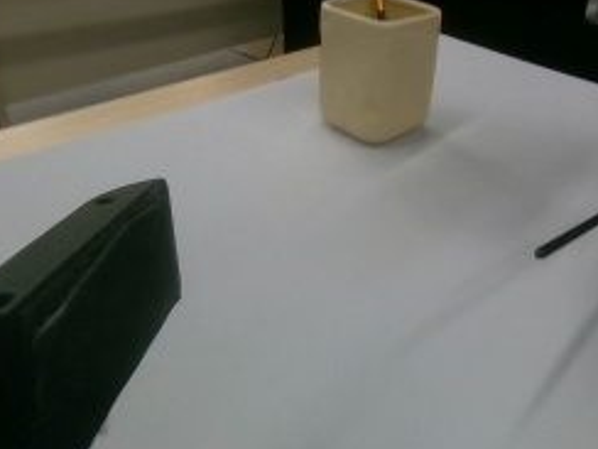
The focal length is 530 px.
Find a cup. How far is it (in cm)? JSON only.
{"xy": [376, 69], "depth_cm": 42.1}
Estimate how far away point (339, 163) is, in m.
0.43
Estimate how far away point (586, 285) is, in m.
0.33
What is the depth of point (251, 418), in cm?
23.7
